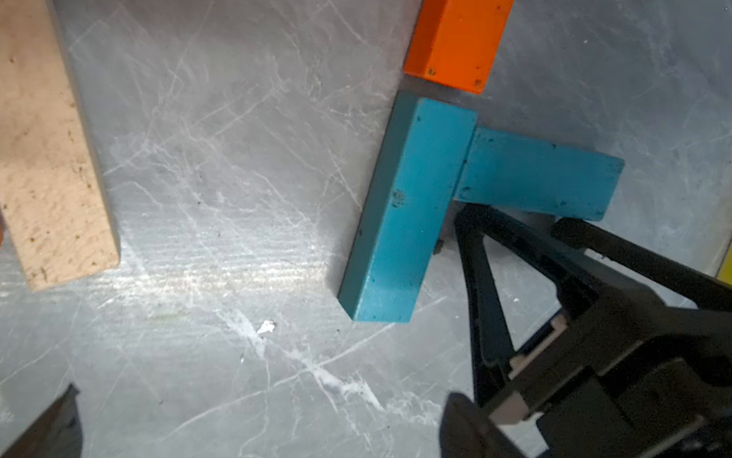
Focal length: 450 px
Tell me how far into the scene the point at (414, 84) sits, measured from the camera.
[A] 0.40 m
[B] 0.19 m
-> [B]
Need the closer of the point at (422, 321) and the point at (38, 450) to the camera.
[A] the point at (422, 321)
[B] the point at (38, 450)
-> [B]
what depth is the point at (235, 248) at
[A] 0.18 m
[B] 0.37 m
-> [A]
